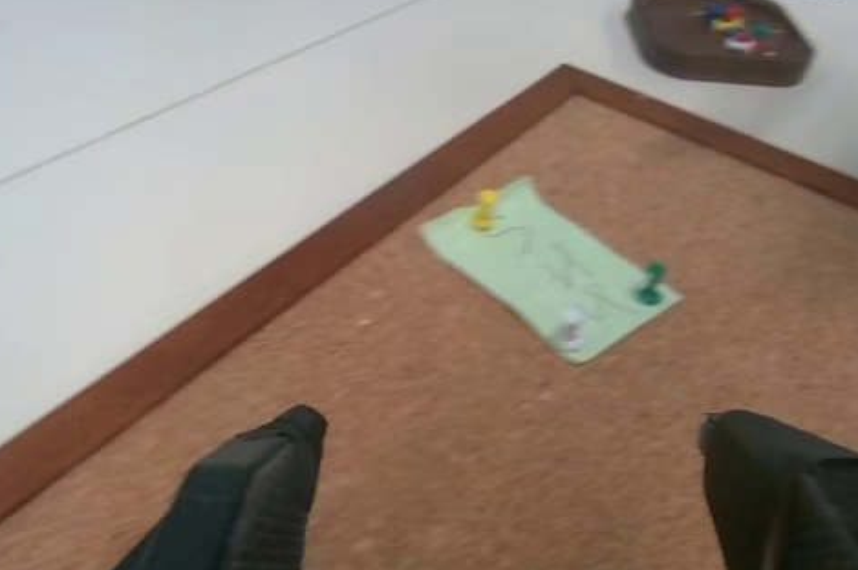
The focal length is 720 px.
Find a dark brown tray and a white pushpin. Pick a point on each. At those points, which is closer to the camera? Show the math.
Dark brown tray: pixel (677, 41), depth ≈ 36.0 cm
White pushpin: pixel (571, 320), depth ≈ 21.9 cm
Compare the depths: 21.9 < 36.0
Closer: white pushpin
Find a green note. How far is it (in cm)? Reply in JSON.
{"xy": [535, 262], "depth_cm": 23.9}
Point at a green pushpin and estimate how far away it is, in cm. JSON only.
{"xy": [648, 296], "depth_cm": 23.2}
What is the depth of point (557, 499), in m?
0.18
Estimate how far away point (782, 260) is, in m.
0.25
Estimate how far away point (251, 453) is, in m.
0.08
